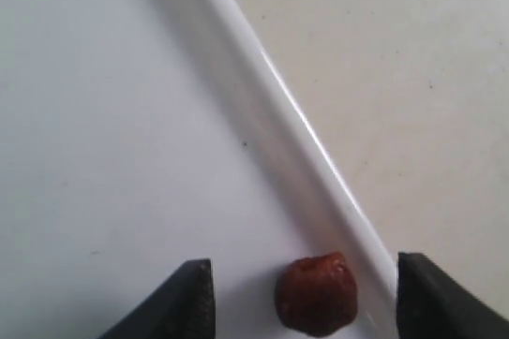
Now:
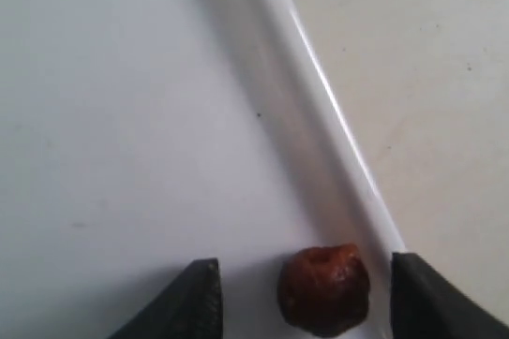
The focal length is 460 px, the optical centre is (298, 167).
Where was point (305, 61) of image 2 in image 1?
[280, 95]
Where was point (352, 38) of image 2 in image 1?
[322, 71]
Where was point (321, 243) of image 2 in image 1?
[311, 254]
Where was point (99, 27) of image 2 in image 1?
[102, 83]
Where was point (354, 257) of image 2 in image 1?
[340, 263]
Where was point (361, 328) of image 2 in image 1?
[352, 327]
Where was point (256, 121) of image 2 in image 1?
[243, 150]
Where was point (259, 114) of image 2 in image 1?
[245, 143]
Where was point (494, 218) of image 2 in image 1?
[470, 219]
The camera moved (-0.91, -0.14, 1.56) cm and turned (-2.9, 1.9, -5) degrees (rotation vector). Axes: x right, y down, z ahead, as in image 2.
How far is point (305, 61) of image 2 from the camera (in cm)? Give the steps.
Match in image 1: (280, 95)
Lens distortion: small
Without the rotation = (280, 95) rotated by (2.9, -1.9, 5) degrees = (272, 69)
Parallax in x = 272 - 305 = -33 px
Pixels from centre = 272 - 298 = -26 px
Depth = (focal length * move right - pixels from centre * move ahead) / parallax = (460 * (-0.91) - (-26) * 1.56) / (-33) = (-418.6 - (-40.56)) / (-33) = -378.04 / (-33) = 11.5 cm
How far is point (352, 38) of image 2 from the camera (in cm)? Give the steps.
Match in image 1: (322, 71)
Lens distortion: small
Without the rotation = (322, 71) rotated by (2.9, -1.9, 5) degrees = (316, 48)
Parallax in x = 316 - 352 = -36 px
Pixels from centre = 316 - 298 = 18 px
Depth = (focal length * move right - pixels from centre * move ahead) / parallax = (460 * (-0.91) - 18 * 1.56) / (-36) = (-418.6 - 28.08) / (-36) = -446.68 / (-36) = 12.4 cm
